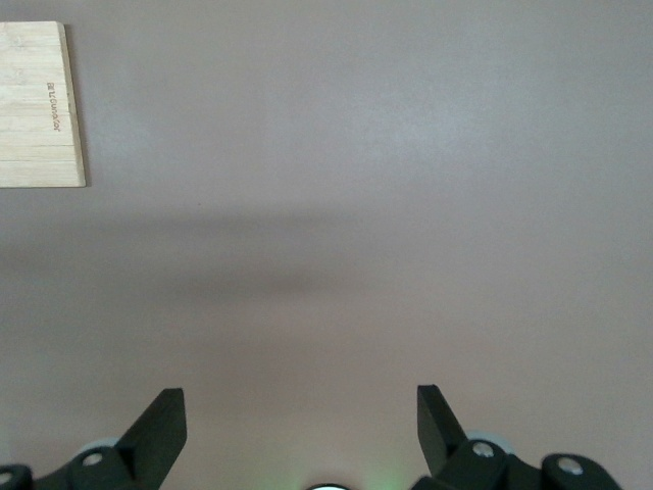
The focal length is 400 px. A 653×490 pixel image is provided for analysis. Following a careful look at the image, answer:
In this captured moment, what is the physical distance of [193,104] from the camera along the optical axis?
0.586 meters

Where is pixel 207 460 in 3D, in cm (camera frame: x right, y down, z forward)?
(-22.4, 39.6, 72.3)

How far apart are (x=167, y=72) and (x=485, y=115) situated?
18.38 inches

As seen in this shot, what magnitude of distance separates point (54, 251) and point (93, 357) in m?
0.196

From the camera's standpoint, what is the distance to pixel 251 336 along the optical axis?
0.663m

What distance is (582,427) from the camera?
0.659 metres

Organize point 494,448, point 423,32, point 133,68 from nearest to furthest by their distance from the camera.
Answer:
point 494,448
point 423,32
point 133,68

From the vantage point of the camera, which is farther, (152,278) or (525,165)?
(152,278)

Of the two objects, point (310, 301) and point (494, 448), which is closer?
point (494, 448)

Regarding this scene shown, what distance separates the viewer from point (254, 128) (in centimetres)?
58.8

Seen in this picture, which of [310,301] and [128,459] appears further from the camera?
[310,301]

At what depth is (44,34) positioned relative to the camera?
0.562 metres

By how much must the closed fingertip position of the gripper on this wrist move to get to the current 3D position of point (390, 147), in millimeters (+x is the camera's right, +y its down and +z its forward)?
(101, -206, 417)

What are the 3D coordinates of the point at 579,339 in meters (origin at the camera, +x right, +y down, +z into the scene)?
(0.400, 0.149, 0.626)

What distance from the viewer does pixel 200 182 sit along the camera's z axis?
61.1 cm

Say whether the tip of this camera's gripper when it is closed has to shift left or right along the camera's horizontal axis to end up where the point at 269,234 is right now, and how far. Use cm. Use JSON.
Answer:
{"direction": "left", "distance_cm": 8.2}

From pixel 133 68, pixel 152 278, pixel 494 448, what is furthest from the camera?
pixel 152 278

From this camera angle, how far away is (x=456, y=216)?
1.958ft

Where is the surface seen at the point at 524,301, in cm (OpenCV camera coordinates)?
(30.9, 8.7, 61.9)

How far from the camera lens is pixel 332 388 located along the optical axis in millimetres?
674

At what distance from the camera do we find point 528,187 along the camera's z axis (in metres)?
0.581

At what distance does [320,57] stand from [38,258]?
566mm

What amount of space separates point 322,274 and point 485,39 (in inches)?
16.13

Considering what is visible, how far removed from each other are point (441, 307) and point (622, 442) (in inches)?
15.50

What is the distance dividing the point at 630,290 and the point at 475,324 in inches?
9.36

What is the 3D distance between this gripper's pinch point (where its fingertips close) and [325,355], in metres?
0.513

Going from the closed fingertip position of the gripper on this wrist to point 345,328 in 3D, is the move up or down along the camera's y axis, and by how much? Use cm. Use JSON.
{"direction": "down", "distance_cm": 7.4}
